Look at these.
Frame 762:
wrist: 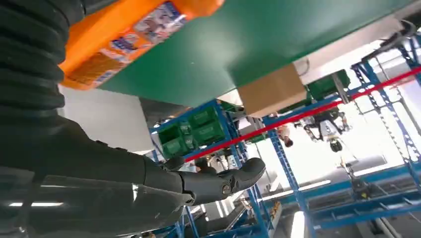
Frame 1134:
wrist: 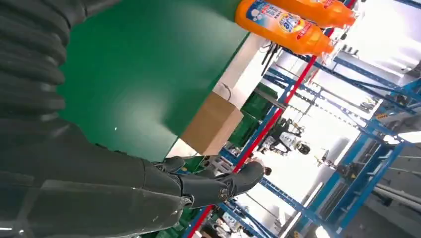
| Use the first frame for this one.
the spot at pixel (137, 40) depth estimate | 25.4 cm |
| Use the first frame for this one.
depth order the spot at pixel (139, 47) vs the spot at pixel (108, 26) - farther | The spot at pixel (139, 47) |
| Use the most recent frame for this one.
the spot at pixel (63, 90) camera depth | 34.1 cm |
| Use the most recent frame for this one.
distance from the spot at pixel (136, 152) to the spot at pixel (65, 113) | 28.0 cm |
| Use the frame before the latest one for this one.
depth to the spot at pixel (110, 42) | 24.3 cm |
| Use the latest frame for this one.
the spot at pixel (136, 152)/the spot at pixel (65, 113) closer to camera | The spot at pixel (65, 113) |
